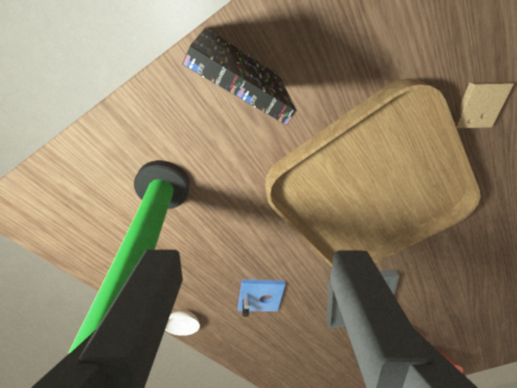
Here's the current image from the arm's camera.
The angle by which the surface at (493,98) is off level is 0 deg.
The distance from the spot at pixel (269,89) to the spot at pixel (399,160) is 311 mm.
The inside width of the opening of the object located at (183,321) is 83 mm.
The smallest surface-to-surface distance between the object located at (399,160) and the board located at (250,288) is 123 mm.
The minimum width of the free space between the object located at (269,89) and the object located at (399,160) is 104 mm.
